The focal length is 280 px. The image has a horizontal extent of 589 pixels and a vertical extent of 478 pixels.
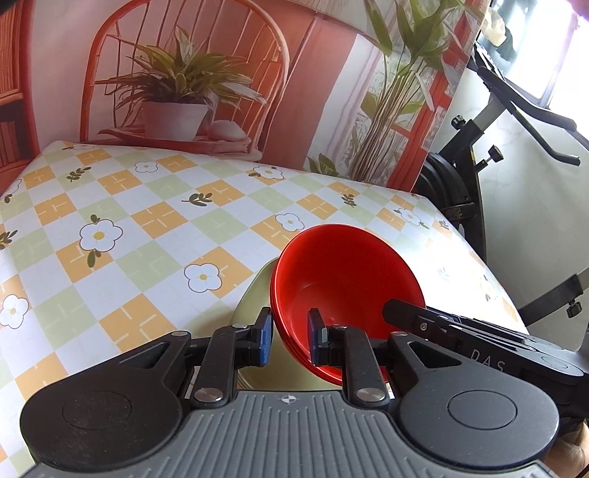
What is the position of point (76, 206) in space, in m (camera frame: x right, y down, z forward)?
(-0.288, -0.055, 0.283)

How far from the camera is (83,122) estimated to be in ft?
1.32

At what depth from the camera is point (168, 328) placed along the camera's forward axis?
0.745ft

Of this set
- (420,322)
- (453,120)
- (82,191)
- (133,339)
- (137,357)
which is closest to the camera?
(137,357)

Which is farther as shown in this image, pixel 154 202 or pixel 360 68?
pixel 360 68

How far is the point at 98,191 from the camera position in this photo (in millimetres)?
319

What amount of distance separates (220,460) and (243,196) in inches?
15.67

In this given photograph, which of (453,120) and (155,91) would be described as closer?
(155,91)

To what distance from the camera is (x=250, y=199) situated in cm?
41.3

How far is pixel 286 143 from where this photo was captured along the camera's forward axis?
63.5cm

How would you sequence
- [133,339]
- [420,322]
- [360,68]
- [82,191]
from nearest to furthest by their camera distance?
[420,322] < [133,339] < [82,191] < [360,68]

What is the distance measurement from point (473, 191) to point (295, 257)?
0.83 metres

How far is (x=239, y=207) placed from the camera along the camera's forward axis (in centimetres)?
39.0

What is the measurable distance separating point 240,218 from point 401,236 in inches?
11.69

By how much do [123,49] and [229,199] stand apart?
0.36 meters

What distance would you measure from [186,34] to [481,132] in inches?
34.21

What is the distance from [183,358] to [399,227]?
19.32 inches

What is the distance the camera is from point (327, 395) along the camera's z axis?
59 millimetres

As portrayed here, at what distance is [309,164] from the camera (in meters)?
0.69

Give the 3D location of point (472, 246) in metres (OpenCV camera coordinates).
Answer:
(0.600, -0.004, 0.755)

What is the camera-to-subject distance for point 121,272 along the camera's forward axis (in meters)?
0.25

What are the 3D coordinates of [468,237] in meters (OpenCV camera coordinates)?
(0.591, -0.032, 0.768)

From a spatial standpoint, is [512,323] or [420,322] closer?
[420,322]
